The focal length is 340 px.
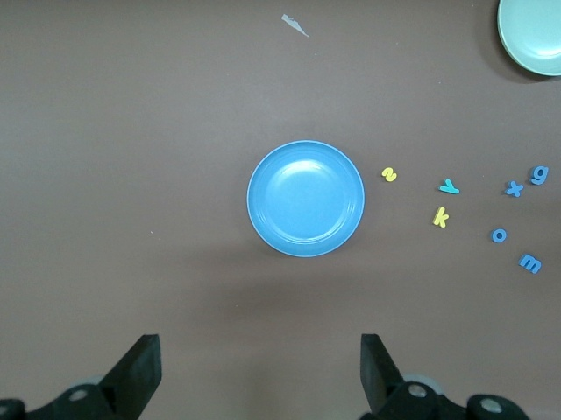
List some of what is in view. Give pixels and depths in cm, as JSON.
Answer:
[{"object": "blue plate", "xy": [305, 199], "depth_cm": 58.5}]

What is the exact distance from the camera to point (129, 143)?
577 mm

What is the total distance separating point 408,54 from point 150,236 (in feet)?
1.775

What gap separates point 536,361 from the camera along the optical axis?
63.9cm

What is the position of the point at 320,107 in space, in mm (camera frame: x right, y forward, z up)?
(63, 575, 181)

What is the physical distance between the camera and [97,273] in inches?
23.79

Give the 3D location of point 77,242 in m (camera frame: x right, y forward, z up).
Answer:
(-0.364, 0.597, -0.051)

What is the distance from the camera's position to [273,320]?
0.620m

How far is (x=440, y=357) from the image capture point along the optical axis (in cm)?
63.4

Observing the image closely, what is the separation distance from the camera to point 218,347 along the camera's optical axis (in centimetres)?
62.5

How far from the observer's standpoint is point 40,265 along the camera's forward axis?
60.1cm

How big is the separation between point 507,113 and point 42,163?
2.645 ft

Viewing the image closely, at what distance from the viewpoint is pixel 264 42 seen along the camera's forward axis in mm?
560

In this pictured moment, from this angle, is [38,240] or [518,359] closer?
[38,240]

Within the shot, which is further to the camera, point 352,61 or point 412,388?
point 352,61

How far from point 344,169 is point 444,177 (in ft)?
0.597

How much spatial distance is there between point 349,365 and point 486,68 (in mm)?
578

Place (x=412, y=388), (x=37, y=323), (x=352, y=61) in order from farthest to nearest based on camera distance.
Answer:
(x=37, y=323) → (x=352, y=61) → (x=412, y=388)
